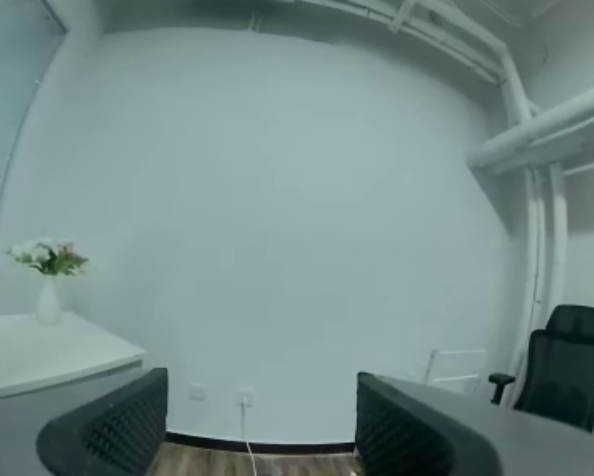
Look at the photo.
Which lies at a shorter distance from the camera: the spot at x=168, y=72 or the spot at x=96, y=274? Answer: Should be the spot at x=96, y=274.
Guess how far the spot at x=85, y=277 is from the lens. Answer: Roughly 0.983 m.
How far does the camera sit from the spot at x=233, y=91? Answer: I'd say 1.268 m.
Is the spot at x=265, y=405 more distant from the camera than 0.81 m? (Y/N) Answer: Y
